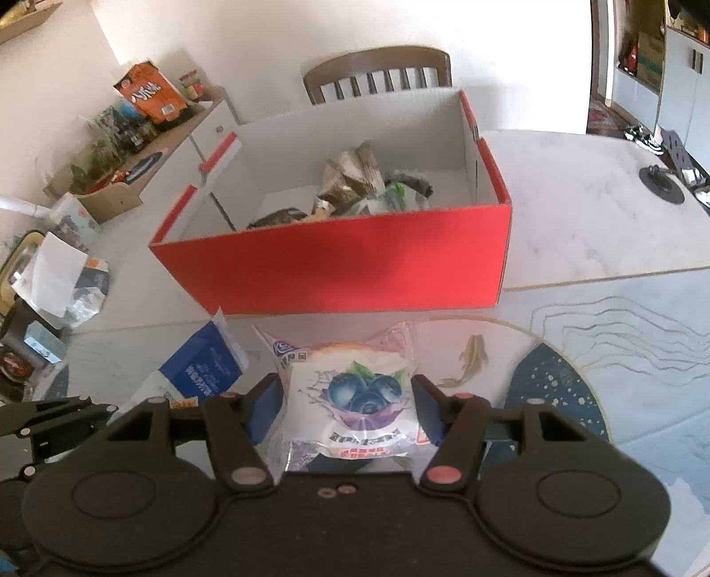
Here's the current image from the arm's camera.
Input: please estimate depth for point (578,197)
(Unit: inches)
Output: 11.8 inches
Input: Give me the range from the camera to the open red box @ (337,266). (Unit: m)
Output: 0.232 metres
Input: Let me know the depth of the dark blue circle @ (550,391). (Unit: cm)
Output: 20.2 centimetres
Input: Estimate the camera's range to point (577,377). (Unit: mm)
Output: 201 millimetres
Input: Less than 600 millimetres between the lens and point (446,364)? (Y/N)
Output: Y
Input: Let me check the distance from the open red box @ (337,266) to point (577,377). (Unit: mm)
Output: 200 millimetres
